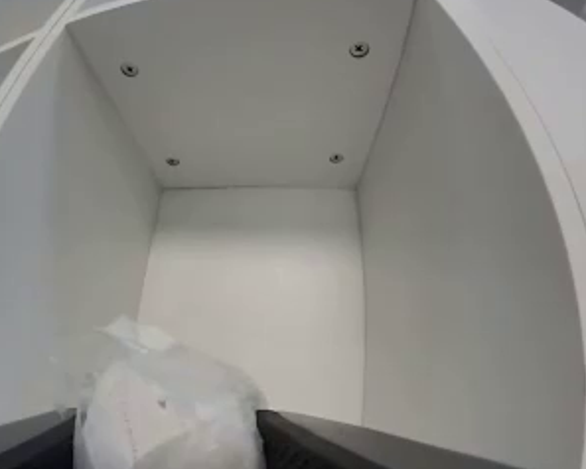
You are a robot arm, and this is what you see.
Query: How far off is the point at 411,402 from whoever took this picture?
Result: 19.4 cm
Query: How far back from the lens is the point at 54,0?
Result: 34.1 cm
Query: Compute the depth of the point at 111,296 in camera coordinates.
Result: 24.9 cm
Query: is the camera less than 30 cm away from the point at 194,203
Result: No
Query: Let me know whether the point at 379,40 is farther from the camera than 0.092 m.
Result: Yes
